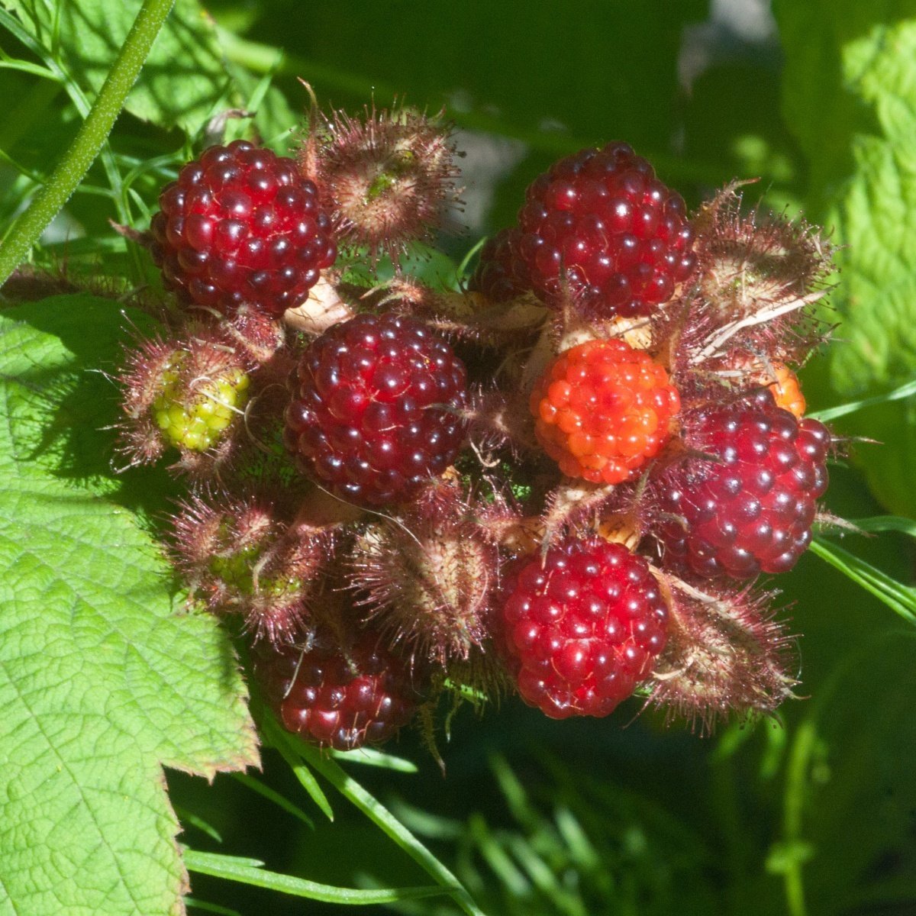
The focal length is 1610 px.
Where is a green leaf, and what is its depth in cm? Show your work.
Pixel: (298, 884)
Edge pixels: (186, 862), (444, 893)
Apparent span = √((444 - 186)² + (893 - 862)²) = 260 px
Actual span ≈ 2.1 cm
Distance from the camera = focal length × actual span / apparent span = 1610 × 2.1 / 260 = 13.0 cm
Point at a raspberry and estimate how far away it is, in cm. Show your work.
Pixel: (376, 408)
Edge pixels: (345, 498), (408, 317)
Apparent span = √((408 - 345)² + (498 - 317)²) = 192 px
Actual span ≈ 1.4 cm
Distance from the camera = focal length × actual span / apparent span = 1610 × 1.4 / 192 = 11.7 cm
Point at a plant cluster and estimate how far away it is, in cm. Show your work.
Pixel: (482, 432)
Edge pixels: (137, 344), (812, 520)
Apparent span = √((812 - 137)² + (520 - 344)²) = 698 px
Actual span ≈ 5.1 cm
Distance from the camera = focal length × actual span / apparent span = 1610 × 5.1 / 698 = 11.8 cm
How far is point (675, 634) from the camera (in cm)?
12.3
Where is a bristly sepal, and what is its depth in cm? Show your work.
Pixel: (429, 575)
Edge pixels: (430, 485), (440, 663)
Apparent span = √((440 - 430)² + (663 - 485)²) = 178 px
Actual span ≈ 1.3 cm
Distance from the camera = focal length × actual span / apparent span = 1610 × 1.3 / 178 = 11.8 cm
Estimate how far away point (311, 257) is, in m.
0.118
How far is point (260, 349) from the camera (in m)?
0.119
